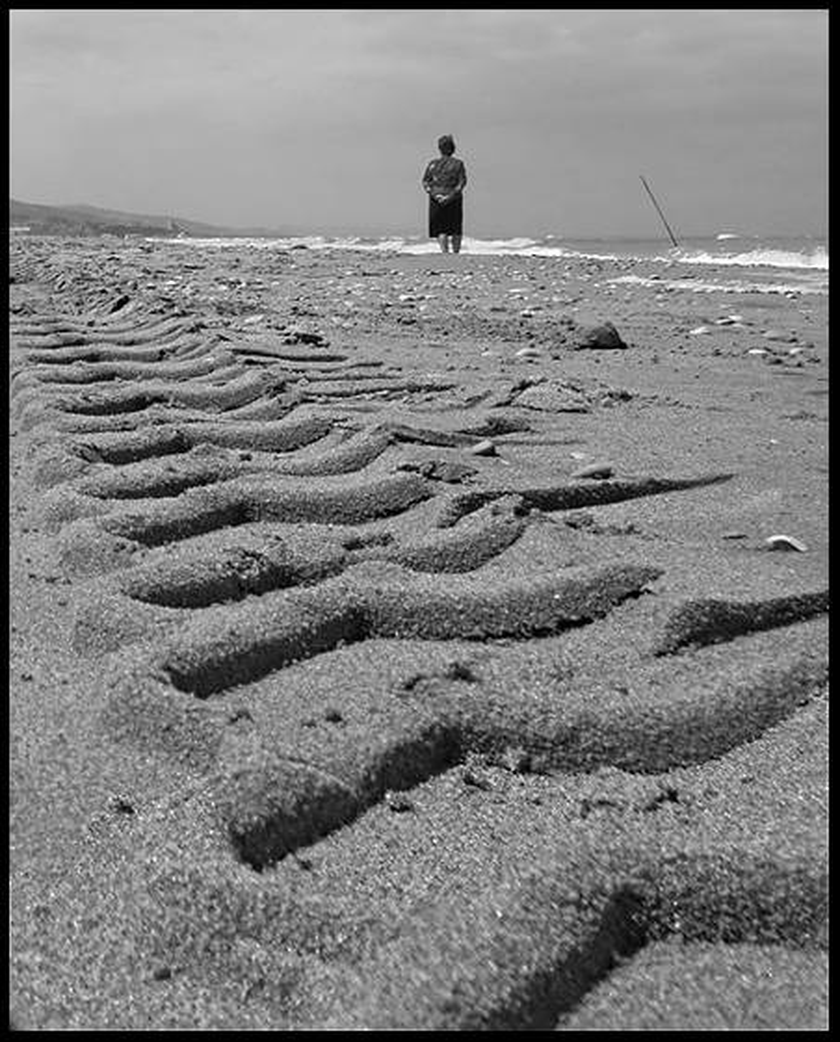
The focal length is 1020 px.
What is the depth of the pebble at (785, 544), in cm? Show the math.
Endpoints: (764, 544), (806, 546)
Actual span ≈ 9.1 cm
Span in pixels = √((806 − 764)² + (546 − 544)²) = 42 px
Distance from the camera = focal length × actual span ÷ span in pixels = 1020 × 9.1 ÷ 42 = 221.0 cm
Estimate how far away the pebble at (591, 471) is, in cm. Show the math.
Endpoints: (573, 474), (613, 473)
Actual span ≈ 10.3 cm
Span in pixels = √((613 − 573)² + (474 − 473)²) = 40 px
Distance from the camera = focal length × actual span ÷ span in pixels = 1020 × 10.3 ÷ 40 = 262.6 cm
